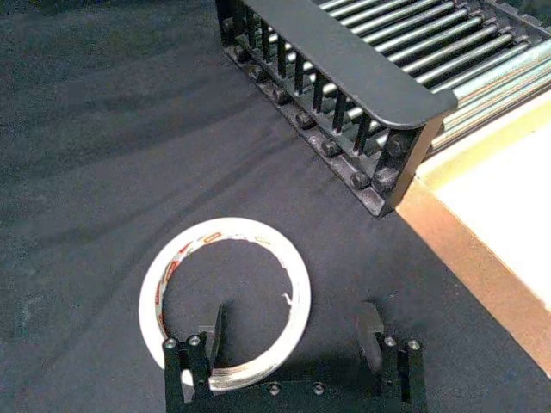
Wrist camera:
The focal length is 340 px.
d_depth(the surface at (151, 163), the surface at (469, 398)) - 85 millimetres
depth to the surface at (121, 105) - 280 millimetres
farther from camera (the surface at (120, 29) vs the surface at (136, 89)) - The surface at (120, 29)
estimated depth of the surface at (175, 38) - 328 millimetres
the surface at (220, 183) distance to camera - 233 millimetres
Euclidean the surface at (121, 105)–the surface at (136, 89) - 22 millimetres
